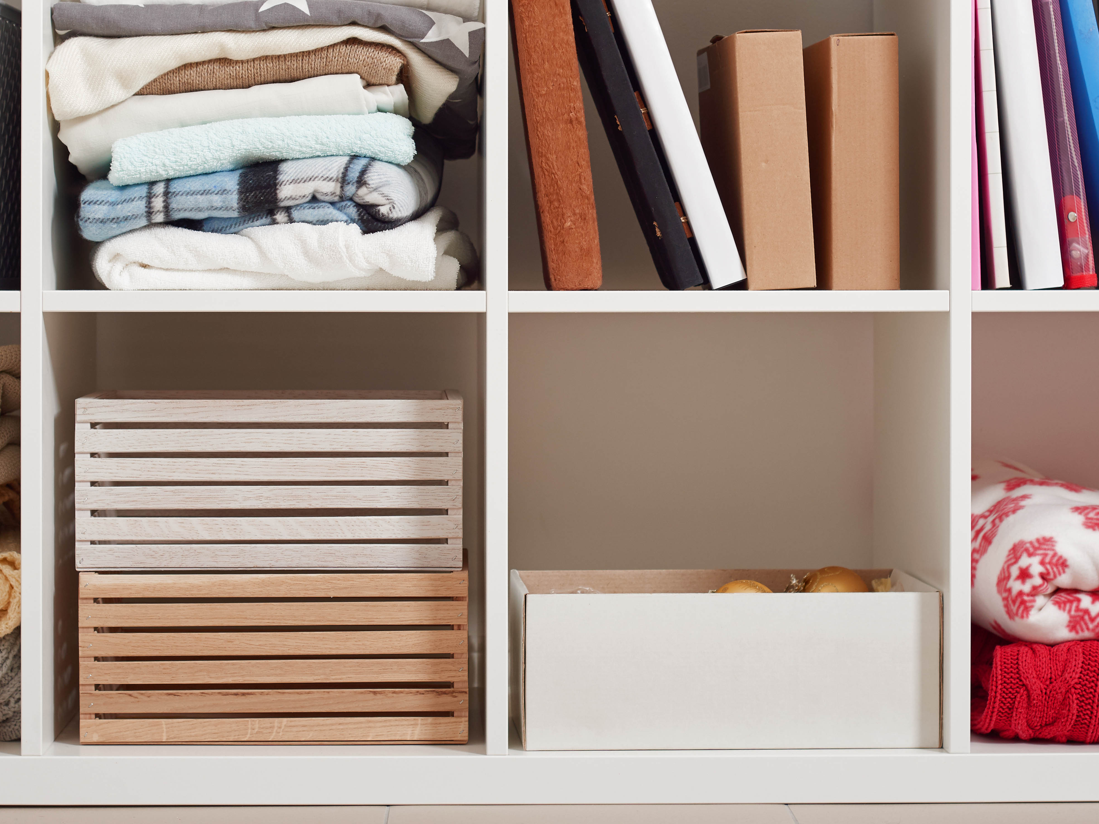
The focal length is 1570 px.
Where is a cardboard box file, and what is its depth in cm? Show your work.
Pixel: (724, 662)
Endpoints: (520, 655), (939, 670)
Span in pixels = √((939 - 520)² + (670 - 655)²) = 419 px
Actual span ≈ 31.8 cm
Depth = focal length × actual span / span in pixels = 1570 × 31.8 / 419 = 119.2 cm
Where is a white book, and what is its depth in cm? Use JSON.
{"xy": [1021, 98], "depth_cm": 119.1}
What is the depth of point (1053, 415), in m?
1.498
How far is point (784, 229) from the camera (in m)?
1.200
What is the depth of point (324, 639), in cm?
120.2
